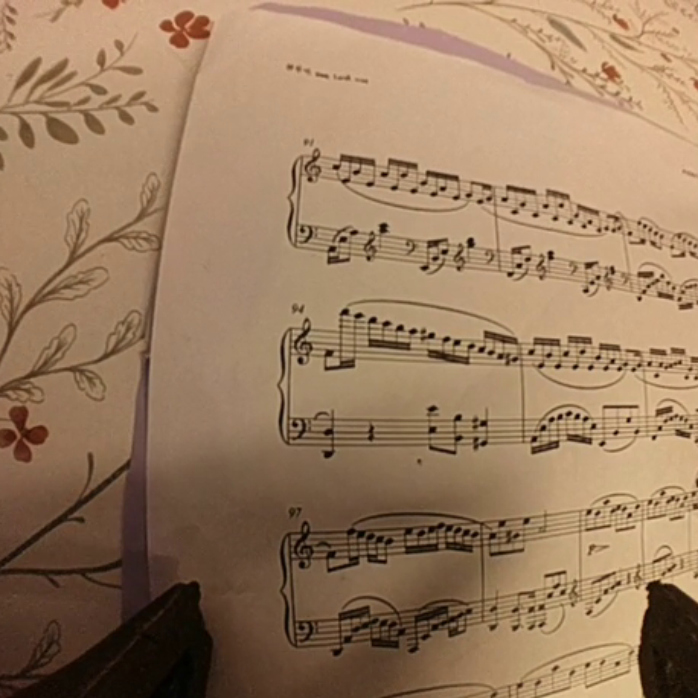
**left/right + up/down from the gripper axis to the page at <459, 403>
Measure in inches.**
right: 0.3 in and up: 0.9 in

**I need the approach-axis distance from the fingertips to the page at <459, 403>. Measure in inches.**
1.9 in

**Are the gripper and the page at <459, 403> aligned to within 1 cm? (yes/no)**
no

